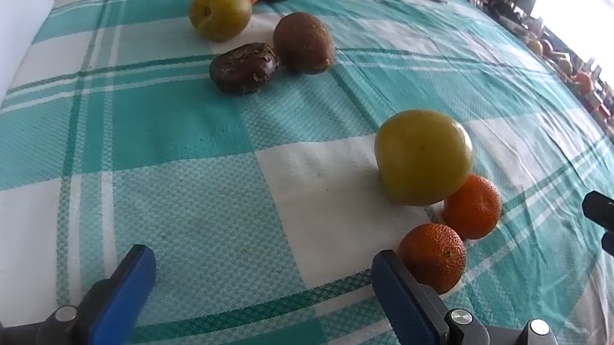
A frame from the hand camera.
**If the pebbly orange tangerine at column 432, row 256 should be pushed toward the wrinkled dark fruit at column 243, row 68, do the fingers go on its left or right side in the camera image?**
right

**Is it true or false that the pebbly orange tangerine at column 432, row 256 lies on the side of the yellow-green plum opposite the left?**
true

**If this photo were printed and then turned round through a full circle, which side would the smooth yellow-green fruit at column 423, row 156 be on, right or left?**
right

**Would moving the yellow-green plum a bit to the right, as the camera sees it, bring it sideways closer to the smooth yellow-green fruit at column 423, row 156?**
yes

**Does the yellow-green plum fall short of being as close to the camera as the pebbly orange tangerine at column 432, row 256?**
yes

